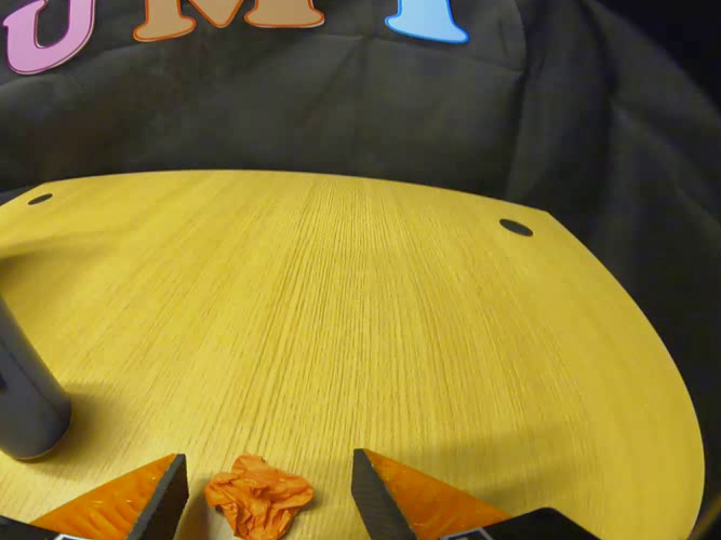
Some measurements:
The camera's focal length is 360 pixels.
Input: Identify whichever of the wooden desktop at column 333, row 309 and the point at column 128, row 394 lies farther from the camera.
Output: wooden desktop at column 333, row 309
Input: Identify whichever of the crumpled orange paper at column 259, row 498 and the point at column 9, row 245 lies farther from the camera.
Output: point at column 9, row 245
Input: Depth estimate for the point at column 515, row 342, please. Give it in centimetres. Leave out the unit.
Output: 27.3
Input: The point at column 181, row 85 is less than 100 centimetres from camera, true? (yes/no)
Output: yes
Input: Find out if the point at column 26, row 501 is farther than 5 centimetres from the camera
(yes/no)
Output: yes
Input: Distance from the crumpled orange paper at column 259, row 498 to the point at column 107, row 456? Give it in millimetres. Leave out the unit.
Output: 89
